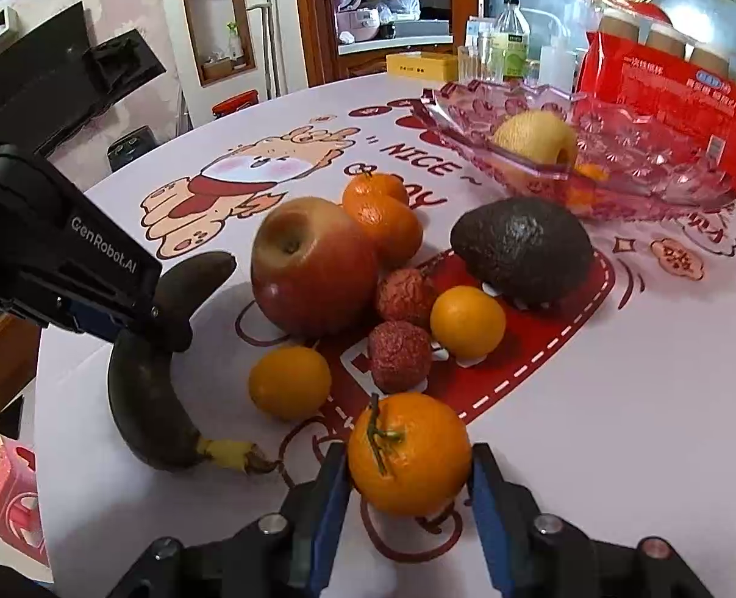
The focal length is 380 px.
Q1. Which of the yellow pear seen at (536, 138) and the stemmed tangerine seen at (407, 455) is at the greater distance from the camera? Answer in a sentence.
A1. Out of the yellow pear seen at (536, 138) and the stemmed tangerine seen at (407, 455), the one further from the camera is the yellow pear.

Q2. how far apart the avocado seen at (521, 250) and the stemmed tangerine seen at (407, 455)
Answer in a sentence.
A2. The stemmed tangerine seen at (407, 455) lies at a distance from the avocado seen at (521, 250) of about 4 inches.

Q3. Judge whether the avocado seen at (521, 250) lies more than 20 inches away from the camera. Write 1 for yes and 0 for no.
A3. 0

